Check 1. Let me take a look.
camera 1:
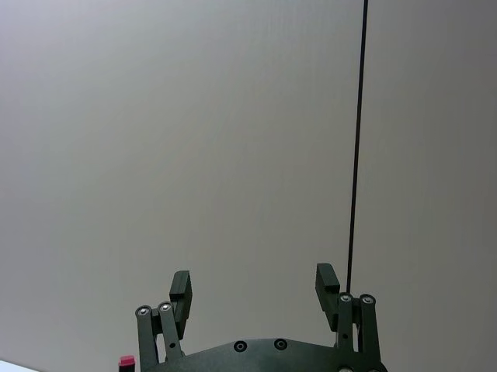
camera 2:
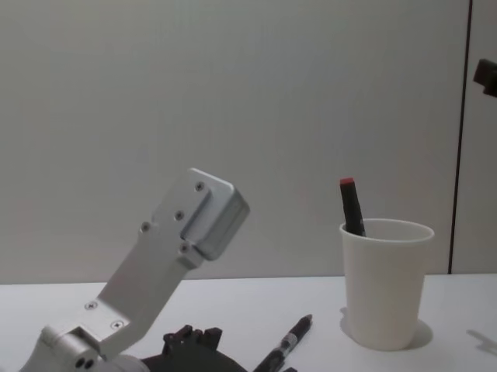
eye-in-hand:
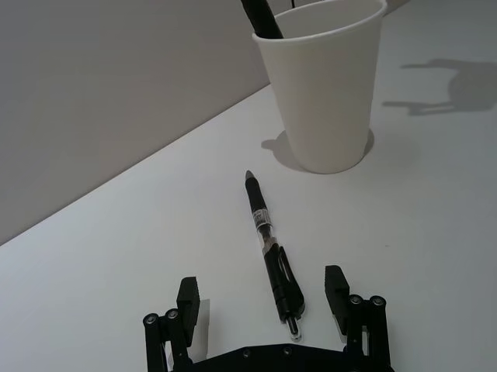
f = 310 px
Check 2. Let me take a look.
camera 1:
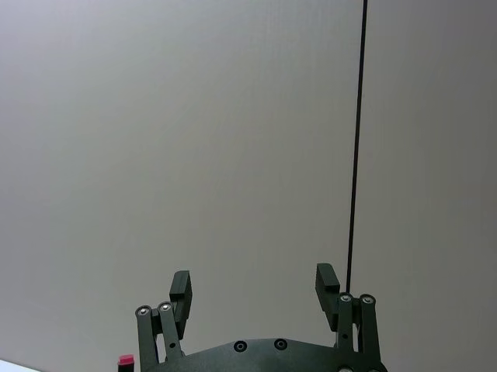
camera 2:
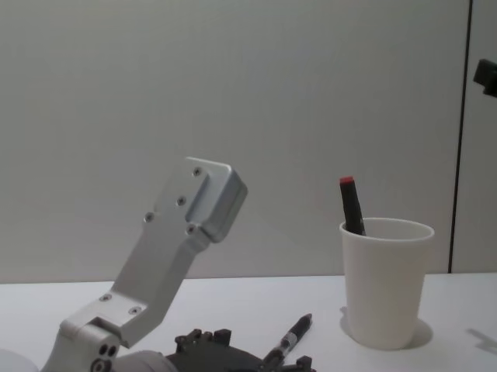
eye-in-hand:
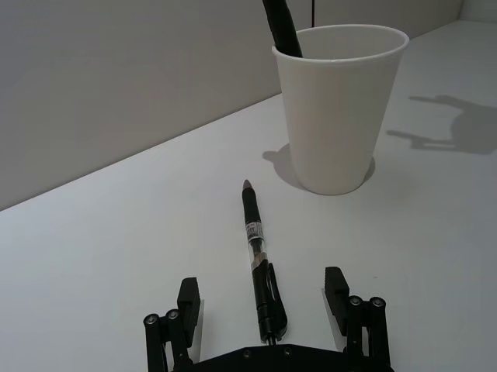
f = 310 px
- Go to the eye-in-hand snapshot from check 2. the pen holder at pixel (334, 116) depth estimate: 8 in
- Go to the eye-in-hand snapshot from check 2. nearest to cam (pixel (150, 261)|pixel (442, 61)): pixel (150, 261)
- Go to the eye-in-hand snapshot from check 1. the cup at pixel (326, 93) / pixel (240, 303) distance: 6 in
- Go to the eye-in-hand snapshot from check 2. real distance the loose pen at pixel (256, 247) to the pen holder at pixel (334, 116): 4 in
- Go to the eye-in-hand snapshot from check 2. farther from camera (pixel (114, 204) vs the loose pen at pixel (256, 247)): pixel (114, 204)
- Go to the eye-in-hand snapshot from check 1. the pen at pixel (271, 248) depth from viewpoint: 8 in
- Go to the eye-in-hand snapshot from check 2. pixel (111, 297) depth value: 8 in
